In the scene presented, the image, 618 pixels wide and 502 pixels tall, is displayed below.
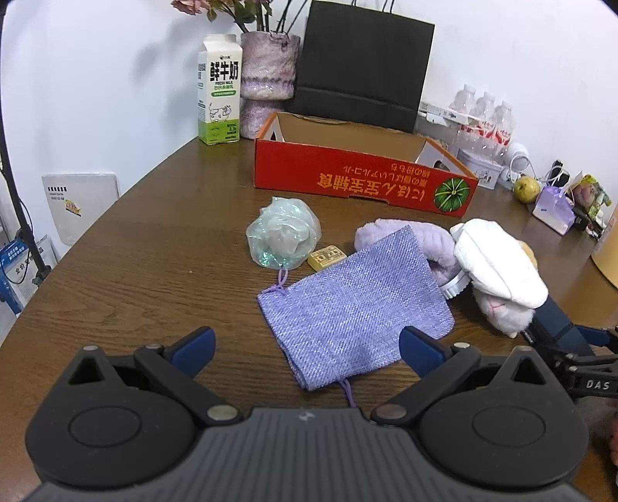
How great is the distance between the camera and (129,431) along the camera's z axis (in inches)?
1.75

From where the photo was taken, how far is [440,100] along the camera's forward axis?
1.913 feet

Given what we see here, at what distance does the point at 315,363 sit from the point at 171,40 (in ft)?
2.55

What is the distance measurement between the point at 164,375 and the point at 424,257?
20.3 cm

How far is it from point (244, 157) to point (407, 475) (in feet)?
1.68

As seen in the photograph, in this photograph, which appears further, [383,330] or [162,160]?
[162,160]

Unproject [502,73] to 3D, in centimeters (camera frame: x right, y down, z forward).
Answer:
(50.5, -47.8, 49.8)

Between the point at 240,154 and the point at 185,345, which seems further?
the point at 240,154

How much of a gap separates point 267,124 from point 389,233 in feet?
0.93

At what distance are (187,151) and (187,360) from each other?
19.42 inches

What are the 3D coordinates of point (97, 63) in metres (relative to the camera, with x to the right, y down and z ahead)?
(-0.599, -0.559, 0.513)

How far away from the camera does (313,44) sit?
44.8 cm

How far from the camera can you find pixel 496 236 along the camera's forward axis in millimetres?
236

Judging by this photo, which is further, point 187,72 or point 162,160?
point 162,160

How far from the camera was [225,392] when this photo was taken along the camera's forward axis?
16.2 cm

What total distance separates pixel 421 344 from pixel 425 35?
0.58m

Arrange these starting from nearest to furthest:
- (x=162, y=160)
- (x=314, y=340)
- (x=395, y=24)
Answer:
(x=314, y=340) → (x=395, y=24) → (x=162, y=160)

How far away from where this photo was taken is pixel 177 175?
40.0 cm

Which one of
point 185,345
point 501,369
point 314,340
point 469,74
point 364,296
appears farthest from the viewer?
point 469,74

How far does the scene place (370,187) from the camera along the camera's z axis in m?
0.38

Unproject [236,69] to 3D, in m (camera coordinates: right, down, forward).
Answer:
(-0.136, -0.363, 0.456)

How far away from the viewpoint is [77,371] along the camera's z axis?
0.210 feet

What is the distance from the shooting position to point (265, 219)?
23.9 cm
